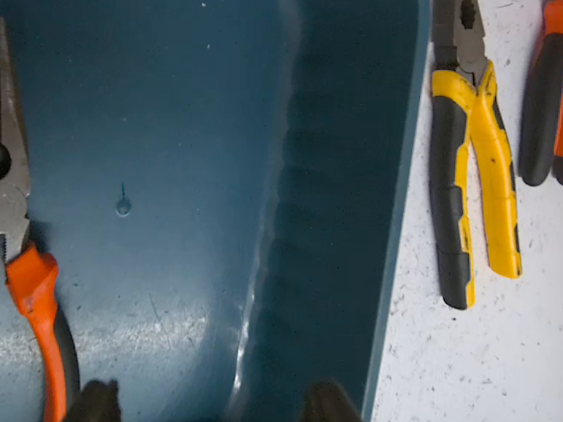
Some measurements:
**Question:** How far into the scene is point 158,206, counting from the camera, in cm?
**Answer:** 19.9

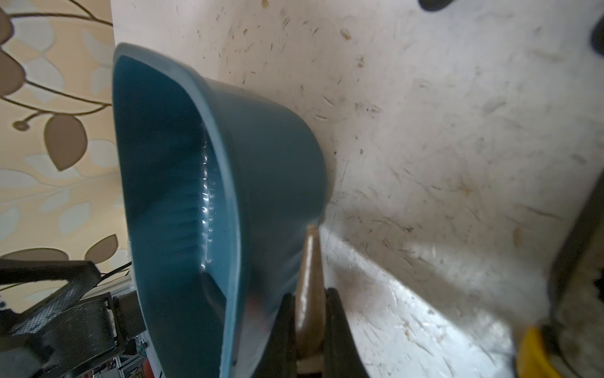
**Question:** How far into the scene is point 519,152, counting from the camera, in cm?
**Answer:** 6.7

